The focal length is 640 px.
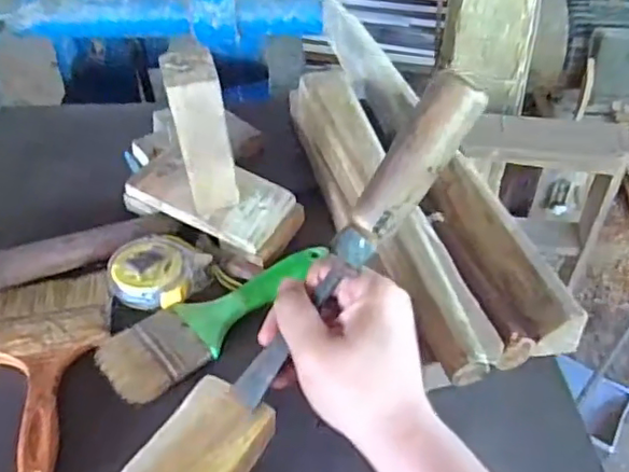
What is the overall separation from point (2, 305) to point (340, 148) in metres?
0.30

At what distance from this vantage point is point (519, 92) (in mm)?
1267

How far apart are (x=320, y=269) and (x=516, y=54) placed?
981mm

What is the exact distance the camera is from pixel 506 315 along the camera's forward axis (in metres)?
0.48

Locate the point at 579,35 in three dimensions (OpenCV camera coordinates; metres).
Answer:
(0.570, -0.431, 1.366)

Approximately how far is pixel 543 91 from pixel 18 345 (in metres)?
1.33

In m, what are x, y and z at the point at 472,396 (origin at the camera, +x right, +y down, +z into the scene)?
(0.114, 0.115, 0.460)

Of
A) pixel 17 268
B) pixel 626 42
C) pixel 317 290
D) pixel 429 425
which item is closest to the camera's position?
pixel 429 425

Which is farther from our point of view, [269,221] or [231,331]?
[269,221]

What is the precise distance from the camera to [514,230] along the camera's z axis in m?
0.54

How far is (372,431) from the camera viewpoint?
0.34 m

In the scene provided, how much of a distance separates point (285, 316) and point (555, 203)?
1.29m

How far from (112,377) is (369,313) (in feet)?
0.66

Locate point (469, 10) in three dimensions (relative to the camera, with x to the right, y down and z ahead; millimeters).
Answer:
(286, -417, 1180)

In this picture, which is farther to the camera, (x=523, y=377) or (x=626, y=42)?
(x=626, y=42)

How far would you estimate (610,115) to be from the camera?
4.610ft

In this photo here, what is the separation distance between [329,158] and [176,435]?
29.0 centimetres

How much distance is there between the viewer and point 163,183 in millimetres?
561

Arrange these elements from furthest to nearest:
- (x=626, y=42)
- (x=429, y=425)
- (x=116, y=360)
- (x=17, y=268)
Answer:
(x=626, y=42) > (x=17, y=268) > (x=116, y=360) > (x=429, y=425)

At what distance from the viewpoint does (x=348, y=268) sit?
1.241 ft

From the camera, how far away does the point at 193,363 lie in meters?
0.46

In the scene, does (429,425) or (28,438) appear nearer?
(429,425)

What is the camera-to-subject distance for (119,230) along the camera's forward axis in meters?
0.55
